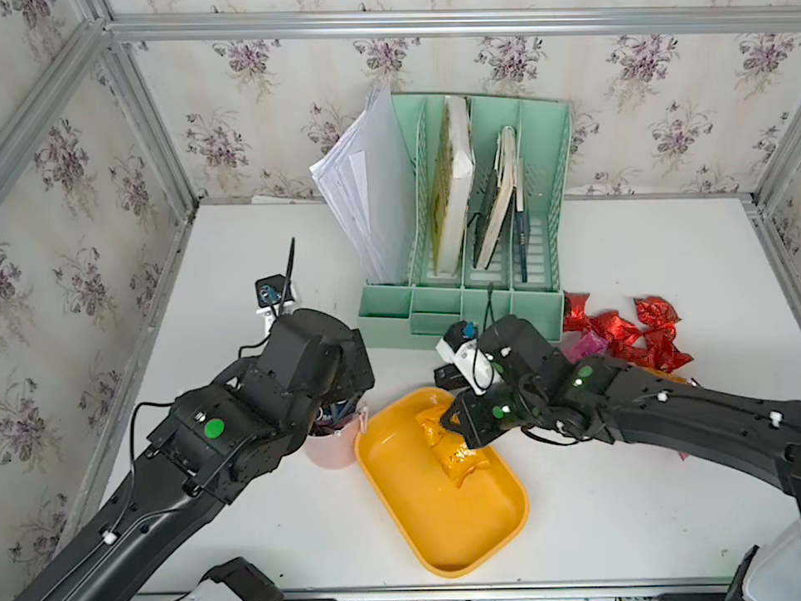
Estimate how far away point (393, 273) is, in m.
1.056
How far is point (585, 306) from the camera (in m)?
1.038
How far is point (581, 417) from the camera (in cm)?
60.4
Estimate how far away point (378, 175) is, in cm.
94.6
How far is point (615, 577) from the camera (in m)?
0.795
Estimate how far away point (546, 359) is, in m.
0.656
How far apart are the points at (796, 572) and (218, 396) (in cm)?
54.1
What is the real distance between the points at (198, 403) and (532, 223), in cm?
81.6
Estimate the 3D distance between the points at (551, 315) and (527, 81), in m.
0.424
